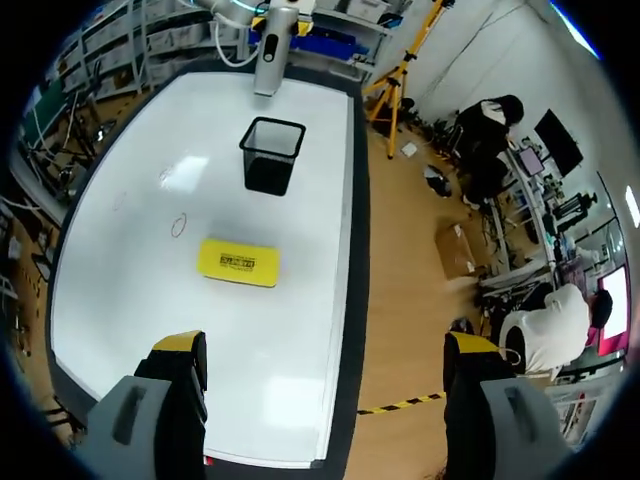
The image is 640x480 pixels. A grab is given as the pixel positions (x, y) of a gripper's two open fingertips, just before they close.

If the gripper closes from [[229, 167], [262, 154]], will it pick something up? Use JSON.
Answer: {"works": true}

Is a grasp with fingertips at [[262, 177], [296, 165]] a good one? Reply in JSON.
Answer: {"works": false, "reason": "finger_hits_object"}

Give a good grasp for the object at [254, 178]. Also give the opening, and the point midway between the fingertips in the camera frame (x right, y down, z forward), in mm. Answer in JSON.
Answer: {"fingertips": [[239, 151], [300, 162]], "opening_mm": 90, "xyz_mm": [-78, -125, 273]}

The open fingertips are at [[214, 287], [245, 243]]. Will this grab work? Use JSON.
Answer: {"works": true}

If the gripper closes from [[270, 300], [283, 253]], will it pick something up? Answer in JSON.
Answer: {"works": false, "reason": "off_balance"}

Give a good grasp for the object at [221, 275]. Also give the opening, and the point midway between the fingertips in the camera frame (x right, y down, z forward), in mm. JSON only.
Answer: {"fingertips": [[235, 291], [243, 241]], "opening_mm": 71, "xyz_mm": [-118, 29, 271]}

